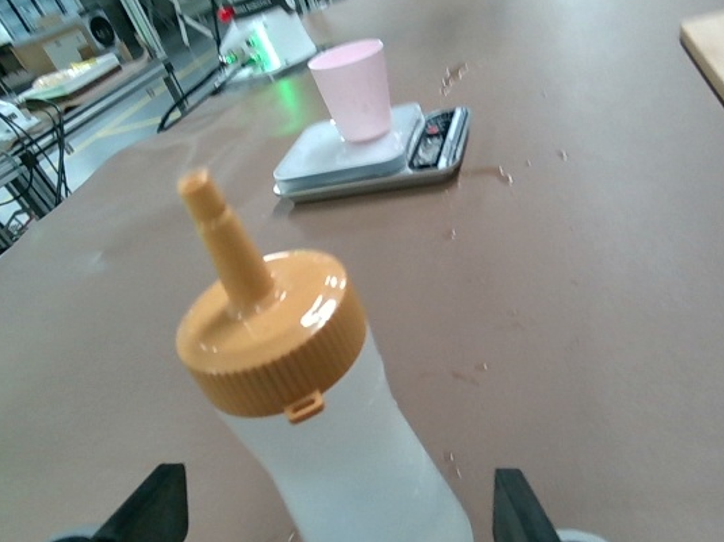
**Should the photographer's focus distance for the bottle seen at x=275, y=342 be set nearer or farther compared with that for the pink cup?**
nearer

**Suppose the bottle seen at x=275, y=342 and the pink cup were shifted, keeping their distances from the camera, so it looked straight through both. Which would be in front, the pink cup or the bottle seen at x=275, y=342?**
the bottle

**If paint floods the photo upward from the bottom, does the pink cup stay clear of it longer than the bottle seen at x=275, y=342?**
yes

